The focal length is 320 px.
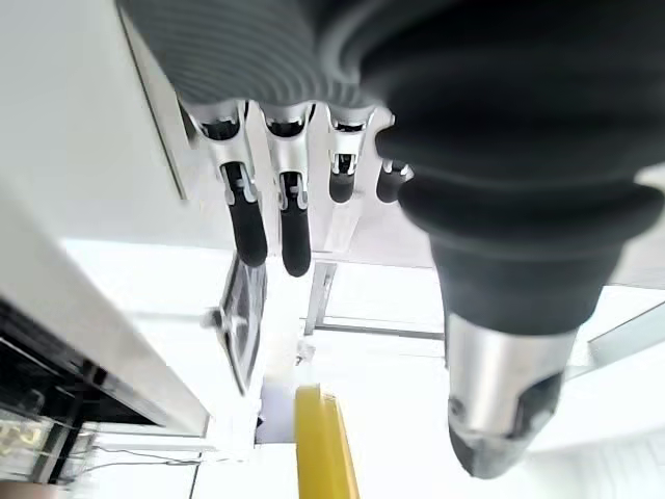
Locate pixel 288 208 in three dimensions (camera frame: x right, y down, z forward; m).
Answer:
(-0.025, -0.028, 0.155)

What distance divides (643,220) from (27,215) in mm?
154

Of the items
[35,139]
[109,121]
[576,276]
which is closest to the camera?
[576,276]

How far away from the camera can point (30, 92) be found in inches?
3.20

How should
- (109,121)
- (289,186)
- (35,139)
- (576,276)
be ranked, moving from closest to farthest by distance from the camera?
(576,276), (35,139), (109,121), (289,186)

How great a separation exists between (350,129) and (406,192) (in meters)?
0.086

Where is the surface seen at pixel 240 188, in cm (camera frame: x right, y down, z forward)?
(-4.1, -3.2, 13.3)

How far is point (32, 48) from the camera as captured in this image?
0.077 m

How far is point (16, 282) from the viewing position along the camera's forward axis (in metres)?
0.107

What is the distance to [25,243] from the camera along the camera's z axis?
0.104 metres

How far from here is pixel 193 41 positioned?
0.216 feet

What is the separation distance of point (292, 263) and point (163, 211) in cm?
7.9

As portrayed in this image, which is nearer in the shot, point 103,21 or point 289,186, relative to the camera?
point 103,21

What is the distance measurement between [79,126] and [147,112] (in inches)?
1.78

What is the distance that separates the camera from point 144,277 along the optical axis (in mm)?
175

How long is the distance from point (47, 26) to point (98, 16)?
2.7 centimetres

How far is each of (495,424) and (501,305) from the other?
31mm

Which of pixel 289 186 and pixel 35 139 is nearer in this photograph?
pixel 35 139

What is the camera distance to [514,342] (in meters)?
0.065

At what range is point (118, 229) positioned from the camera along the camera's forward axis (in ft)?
0.462

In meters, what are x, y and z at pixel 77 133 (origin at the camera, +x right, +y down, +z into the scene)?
(-0.083, -0.042, 0.102)

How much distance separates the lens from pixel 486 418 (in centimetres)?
7.4
